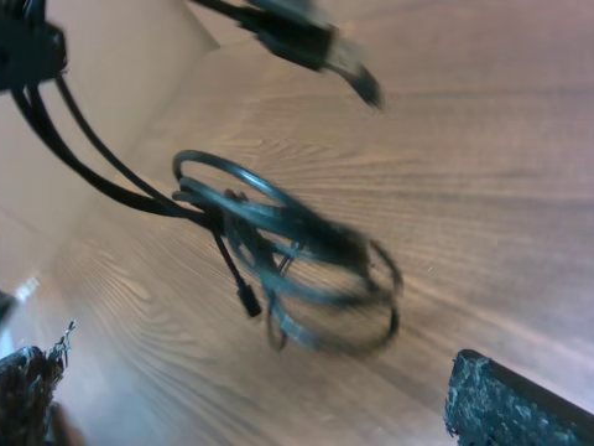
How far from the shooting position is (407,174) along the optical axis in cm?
41.7

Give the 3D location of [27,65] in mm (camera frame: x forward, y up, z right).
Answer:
(131, 55, -94)

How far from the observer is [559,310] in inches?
11.10

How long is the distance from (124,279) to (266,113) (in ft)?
1.17

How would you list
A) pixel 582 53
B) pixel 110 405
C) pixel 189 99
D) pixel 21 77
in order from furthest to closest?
pixel 189 99
pixel 110 405
pixel 582 53
pixel 21 77

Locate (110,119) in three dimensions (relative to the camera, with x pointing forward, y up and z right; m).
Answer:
(0.903, 0.243, -0.438)

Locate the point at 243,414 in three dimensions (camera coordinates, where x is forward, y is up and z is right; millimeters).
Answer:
(369, -177, -50)

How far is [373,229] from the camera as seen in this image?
1.323ft

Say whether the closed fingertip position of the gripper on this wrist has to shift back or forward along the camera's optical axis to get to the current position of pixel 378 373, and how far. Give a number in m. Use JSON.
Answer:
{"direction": "forward", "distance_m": 0.229}

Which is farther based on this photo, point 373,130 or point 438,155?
point 373,130

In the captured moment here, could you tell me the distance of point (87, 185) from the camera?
90.1 centimetres

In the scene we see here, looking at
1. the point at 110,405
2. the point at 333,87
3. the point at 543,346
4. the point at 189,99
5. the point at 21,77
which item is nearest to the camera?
the point at 21,77

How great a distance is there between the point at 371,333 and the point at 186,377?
220mm

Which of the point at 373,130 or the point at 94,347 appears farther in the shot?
the point at 94,347

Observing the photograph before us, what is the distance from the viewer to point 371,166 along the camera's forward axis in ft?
1.48

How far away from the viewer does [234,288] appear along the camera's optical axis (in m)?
0.47

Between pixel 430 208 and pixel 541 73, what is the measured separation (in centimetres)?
16.5

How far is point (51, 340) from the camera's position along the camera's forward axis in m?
0.66

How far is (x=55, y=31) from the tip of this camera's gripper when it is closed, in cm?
13.2

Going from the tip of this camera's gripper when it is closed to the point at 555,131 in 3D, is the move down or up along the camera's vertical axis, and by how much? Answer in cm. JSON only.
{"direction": "up", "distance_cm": 11.0}

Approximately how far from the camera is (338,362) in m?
0.35

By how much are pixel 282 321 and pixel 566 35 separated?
384mm

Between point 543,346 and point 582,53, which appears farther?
point 582,53

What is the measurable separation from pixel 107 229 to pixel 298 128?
1.488 feet

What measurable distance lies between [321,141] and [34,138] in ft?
2.18

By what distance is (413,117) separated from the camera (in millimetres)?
457

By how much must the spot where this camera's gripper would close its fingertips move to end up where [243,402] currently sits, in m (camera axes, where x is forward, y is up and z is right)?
(0.282, -0.135, -0.042)
